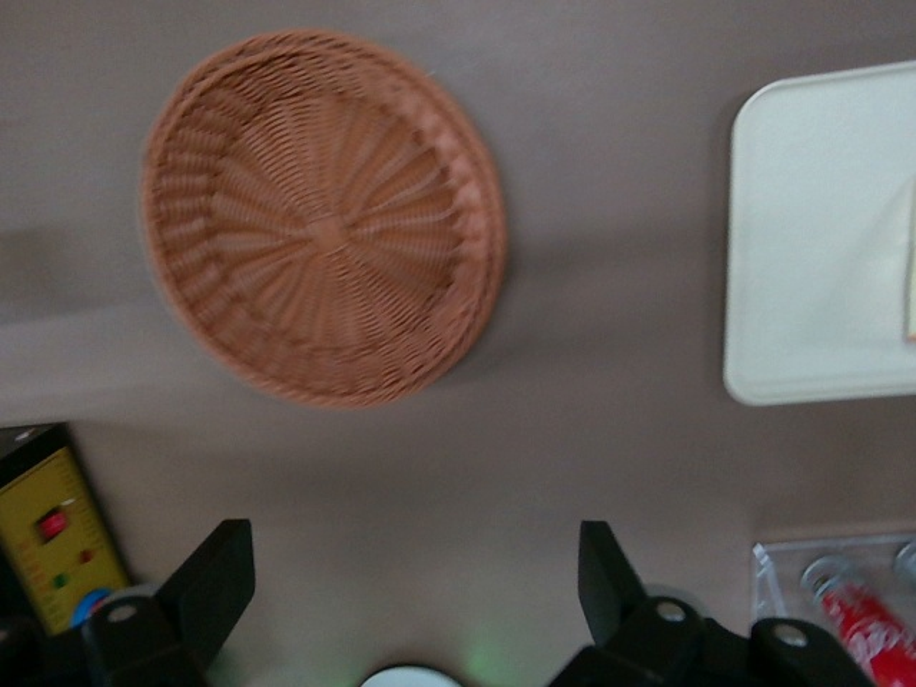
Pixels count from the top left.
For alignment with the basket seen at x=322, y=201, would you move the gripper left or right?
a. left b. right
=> a
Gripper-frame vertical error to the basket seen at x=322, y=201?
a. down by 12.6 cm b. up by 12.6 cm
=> b
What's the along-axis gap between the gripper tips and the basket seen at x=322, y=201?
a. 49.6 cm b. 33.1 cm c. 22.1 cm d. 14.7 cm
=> b
